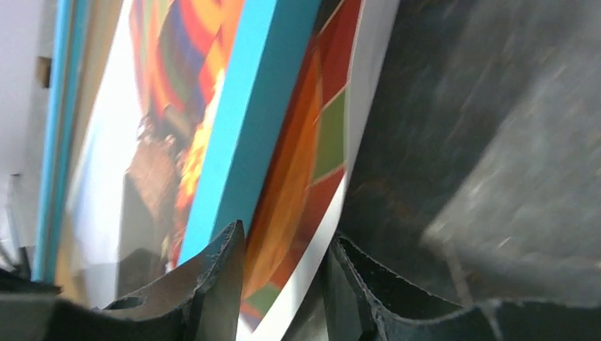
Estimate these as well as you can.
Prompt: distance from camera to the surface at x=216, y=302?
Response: 8.4 centimetres

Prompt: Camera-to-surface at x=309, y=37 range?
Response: 14.4 centimetres

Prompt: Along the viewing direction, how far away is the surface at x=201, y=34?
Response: 21.9 centimetres

